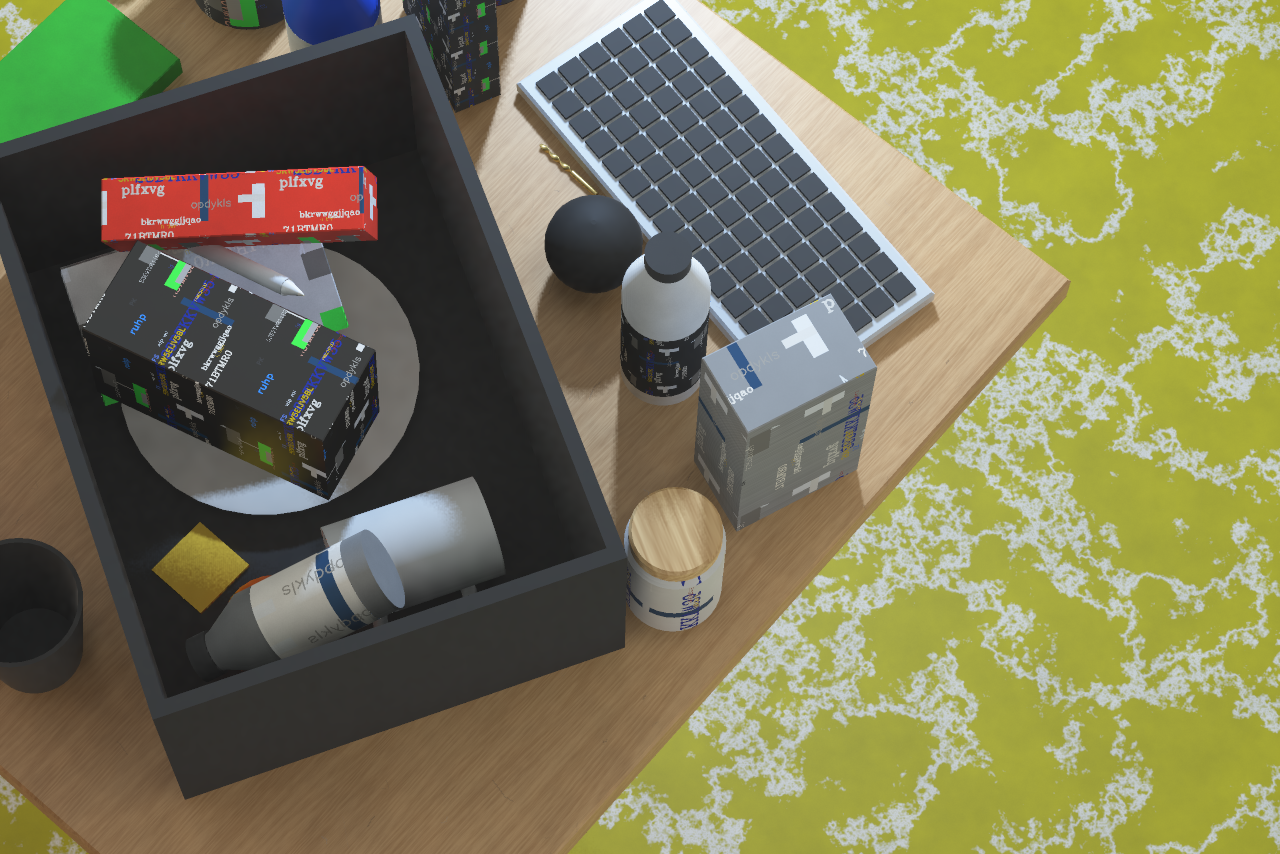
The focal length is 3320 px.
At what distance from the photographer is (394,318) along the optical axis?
224.2cm

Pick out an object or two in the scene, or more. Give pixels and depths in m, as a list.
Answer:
- bottle [301,608]: 2.038 m
- jar [674,559]: 2.082 m

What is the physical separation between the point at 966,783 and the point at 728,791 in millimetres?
213

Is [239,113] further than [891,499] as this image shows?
No

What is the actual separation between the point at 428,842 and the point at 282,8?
60.6 centimetres

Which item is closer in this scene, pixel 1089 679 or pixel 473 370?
pixel 473 370

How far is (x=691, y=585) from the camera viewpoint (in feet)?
6.876

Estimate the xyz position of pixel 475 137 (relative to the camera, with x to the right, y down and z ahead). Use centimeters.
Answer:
(-11.4, -20.1, 231.4)

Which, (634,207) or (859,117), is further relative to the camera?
(859,117)

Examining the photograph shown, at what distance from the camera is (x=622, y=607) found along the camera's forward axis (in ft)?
6.879

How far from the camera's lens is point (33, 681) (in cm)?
211.5

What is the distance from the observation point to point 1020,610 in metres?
3.030

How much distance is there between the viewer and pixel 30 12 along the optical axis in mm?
3254

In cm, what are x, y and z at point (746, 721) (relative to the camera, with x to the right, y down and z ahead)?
(9.6, 26.4, 298.6)

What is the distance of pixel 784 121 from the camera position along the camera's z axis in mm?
2322

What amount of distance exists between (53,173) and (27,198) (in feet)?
0.100

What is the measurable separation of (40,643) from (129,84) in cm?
40.5

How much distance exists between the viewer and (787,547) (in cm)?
220.0
